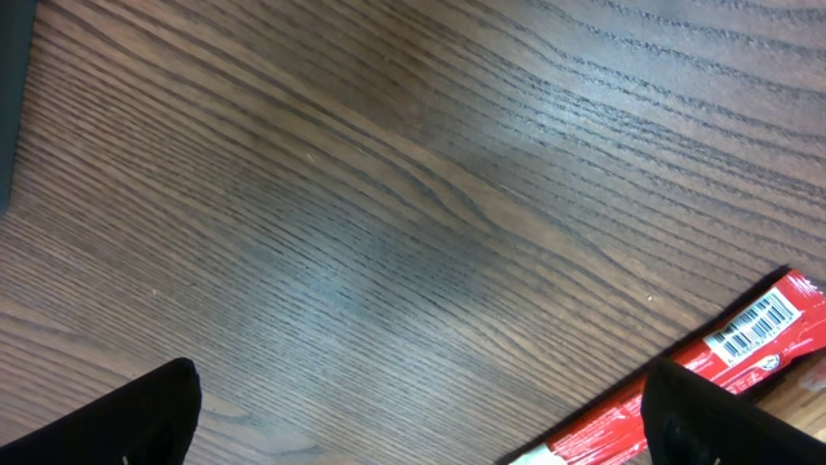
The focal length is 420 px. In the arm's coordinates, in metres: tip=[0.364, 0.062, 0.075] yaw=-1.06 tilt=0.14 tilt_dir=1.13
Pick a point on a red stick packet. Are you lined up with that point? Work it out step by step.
Red stick packet: pixel (772, 333)
Going straight down, the gripper lands at: (428, 248)
Gap right in the image ≈ 0.136 m
Gap up in the image ≈ -0.027 m
Image right, in the arm's axes = (cos(yaw), sin(yaw)) = (cos(-1.06), sin(-1.06)) = (0.489, -0.872)
Image up, in the arm's axes = (-sin(yaw), cos(yaw)) = (0.872, 0.489)
Move = gap right × image right + gap up × image up = 0.136 × (0.489, -0.872) + (-0.027) × (0.872, 0.489) = (0.043, -0.132) m
Goal = tip + move = (0.364, 0.062) + (0.043, -0.132) = (0.407, -0.070) m
Distance to move = √(0.043² + (-0.132)²) = 0.139 m
Lined up (within 0.02 m)? 0.139 ≥ 0.02, so no
